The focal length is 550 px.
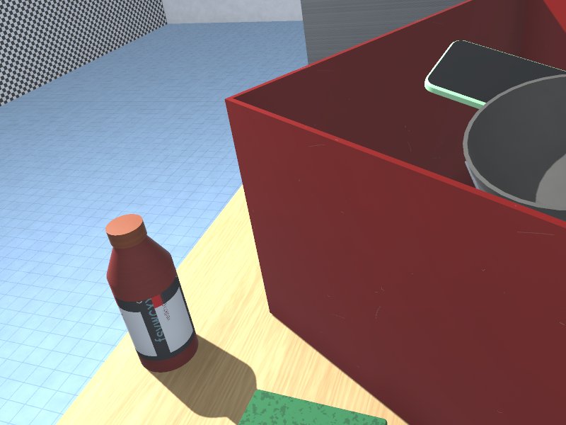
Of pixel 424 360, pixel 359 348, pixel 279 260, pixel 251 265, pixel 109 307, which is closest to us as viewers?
pixel 424 360

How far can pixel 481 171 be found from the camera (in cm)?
39.7

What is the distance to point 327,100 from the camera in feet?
1.568

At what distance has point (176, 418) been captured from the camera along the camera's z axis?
17.71 inches

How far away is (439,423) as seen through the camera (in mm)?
377

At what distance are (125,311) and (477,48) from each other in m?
0.378

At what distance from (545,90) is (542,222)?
0.217 meters

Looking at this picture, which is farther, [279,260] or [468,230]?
[279,260]

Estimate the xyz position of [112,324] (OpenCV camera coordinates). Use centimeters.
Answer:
(-50.6, 33.1, 163.5)

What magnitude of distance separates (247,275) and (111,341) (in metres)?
1.122

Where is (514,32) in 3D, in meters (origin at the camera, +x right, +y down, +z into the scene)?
(0.260, -0.202, 0.618)

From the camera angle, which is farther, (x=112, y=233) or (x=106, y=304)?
(x=106, y=304)

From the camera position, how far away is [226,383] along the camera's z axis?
1.551ft

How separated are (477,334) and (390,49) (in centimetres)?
29.5

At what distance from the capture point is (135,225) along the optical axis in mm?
437

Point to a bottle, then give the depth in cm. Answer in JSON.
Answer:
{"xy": [149, 296], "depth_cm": 44.8}

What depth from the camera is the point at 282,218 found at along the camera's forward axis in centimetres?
42.8

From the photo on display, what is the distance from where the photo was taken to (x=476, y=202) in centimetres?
26.3
